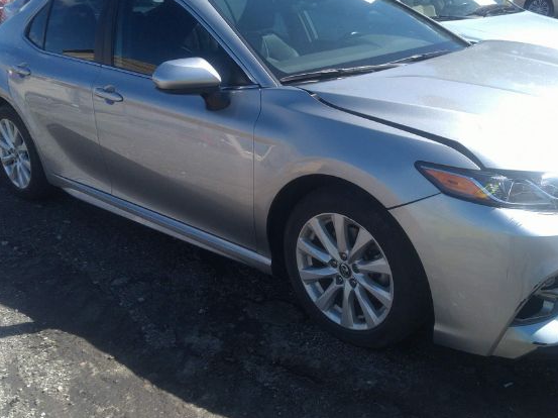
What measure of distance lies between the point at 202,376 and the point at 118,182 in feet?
5.46

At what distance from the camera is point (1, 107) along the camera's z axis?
582cm

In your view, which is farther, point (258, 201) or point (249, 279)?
point (249, 279)

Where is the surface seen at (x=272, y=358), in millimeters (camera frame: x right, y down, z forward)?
(-27, 718, 3564)

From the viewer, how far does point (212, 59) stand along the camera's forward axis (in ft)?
13.0

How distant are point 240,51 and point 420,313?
1.65 m

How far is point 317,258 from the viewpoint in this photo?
3.54 meters

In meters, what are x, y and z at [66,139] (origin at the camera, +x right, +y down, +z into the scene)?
(-1.43, -0.47, 5.06)

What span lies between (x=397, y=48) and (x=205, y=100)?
1.23 meters

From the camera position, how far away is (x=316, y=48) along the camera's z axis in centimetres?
410

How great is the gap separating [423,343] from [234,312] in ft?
3.43

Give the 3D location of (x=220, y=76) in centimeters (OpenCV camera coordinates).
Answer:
(-31, -70, 389)

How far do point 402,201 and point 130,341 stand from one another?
1636 mm

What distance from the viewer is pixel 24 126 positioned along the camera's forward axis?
5.54 meters

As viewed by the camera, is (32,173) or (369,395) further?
(32,173)

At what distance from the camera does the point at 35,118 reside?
209 inches

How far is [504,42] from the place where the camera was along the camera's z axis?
4735mm

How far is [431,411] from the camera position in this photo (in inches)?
122

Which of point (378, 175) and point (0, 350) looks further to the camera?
point (0, 350)

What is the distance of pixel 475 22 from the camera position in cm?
829

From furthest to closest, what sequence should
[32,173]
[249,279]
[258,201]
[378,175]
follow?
[32,173] > [249,279] > [258,201] > [378,175]

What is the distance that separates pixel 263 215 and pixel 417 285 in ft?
3.05

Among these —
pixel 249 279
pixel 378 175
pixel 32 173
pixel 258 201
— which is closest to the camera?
pixel 378 175
